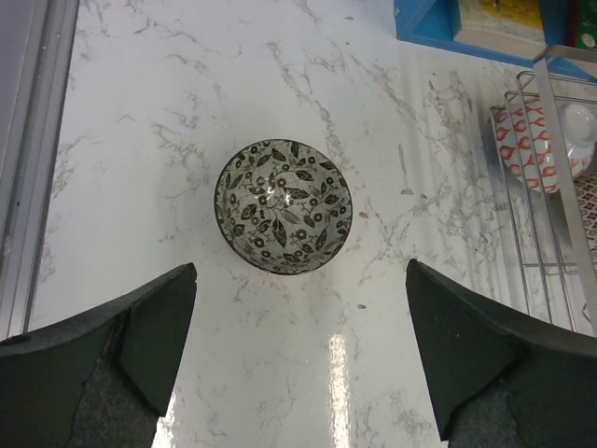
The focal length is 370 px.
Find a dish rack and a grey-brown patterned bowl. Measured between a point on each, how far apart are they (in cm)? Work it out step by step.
Dish rack: pixel (550, 243), depth: about 44.6 cm
Grey-brown patterned bowl: pixel (283, 203), depth: about 35.3 cm
Offset in the image plane: about 32.7 cm
Depth offset = 44.6 - 35.3 = 9.3 cm
Distance = sqrt(offset in the image plane^2 + depth offset^2) = sqrt(32.7^2 + 9.3^2) = 34.0 cm
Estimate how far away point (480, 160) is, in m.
0.447
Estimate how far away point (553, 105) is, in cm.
34.0
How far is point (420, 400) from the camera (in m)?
0.353
